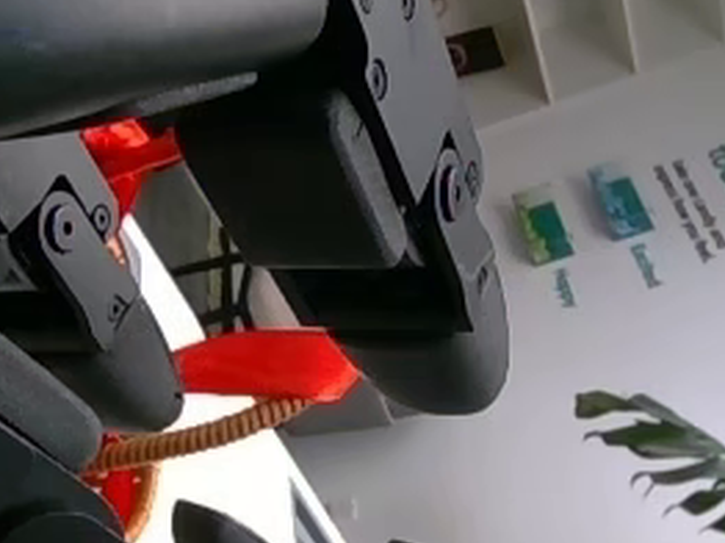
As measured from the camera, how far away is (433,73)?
0.470 ft

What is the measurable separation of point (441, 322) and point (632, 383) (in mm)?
3314

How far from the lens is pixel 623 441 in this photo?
207.4 centimetres

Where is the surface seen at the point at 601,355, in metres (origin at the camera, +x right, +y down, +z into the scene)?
(0.744, 0.267, 3.462)

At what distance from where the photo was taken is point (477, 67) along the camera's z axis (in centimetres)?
460.2

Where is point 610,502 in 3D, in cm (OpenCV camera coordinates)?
(69.6, 65.5, 309.9)

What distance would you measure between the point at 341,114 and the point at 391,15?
1.4cm

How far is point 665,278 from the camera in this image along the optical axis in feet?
11.757

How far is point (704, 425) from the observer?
124.98 inches

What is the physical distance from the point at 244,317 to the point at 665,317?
131.4 centimetres

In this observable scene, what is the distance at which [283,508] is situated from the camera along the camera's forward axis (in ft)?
2.910

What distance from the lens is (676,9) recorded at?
4.361 meters

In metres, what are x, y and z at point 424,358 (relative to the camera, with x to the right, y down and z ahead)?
(0.009, 0.013, 0.159)

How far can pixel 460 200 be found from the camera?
15.3cm

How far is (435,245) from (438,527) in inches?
124.85

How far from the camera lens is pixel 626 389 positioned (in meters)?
3.346
